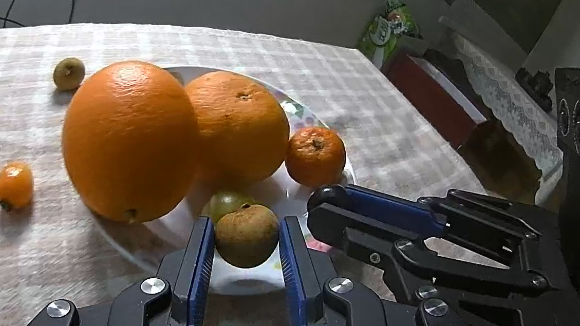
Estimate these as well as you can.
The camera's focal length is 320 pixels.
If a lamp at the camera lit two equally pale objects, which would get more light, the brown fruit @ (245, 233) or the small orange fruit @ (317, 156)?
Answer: the brown fruit
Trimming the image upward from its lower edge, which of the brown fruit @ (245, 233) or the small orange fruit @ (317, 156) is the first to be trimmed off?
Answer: the brown fruit
